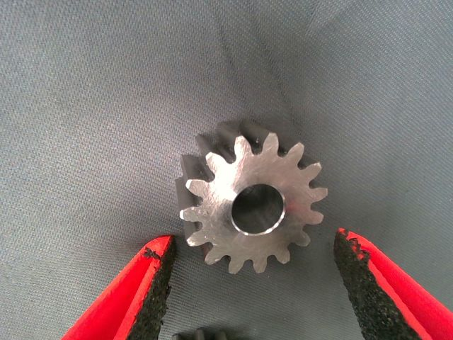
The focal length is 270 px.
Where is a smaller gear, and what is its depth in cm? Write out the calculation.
Location: (263, 175)
Endpoints: (223, 255), (275, 134)
Apparent size = √((275 - 223)² + (255 - 134)²) = 132 px
Actual size ≈ 3.8 cm
Distance = focal length · actual size / apparent size = 270 · 3.8 / 132 = 7.8 cm
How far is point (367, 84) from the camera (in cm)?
9.9
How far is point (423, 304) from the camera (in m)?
0.061
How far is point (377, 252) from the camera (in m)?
0.076
